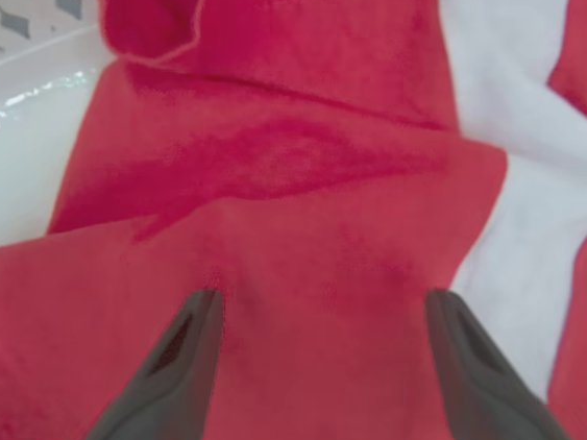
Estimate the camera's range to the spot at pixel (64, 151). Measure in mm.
137 mm.
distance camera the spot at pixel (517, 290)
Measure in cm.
12.0 cm.
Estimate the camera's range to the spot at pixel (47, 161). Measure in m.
0.138 m.
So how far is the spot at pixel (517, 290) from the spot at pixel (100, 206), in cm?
10.0 cm.
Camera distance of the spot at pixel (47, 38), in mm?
131 mm.
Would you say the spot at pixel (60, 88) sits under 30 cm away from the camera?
Yep.
